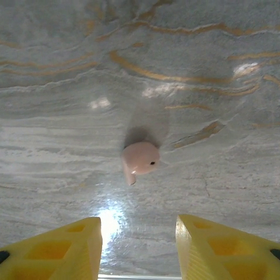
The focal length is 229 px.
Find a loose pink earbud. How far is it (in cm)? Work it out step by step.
Location: (139, 159)
Opposite edges: (136, 143), (145, 173)
Span in pixels = √((145 - 136)² + (173 - 143)²) = 31 px
Actual span ≈ 1.4 cm
Depth = focal length × actual span / span in pixels = 229 × 1.4 / 31 = 10.3 cm
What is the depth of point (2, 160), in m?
0.13
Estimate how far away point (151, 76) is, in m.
0.08
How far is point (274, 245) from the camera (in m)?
0.06
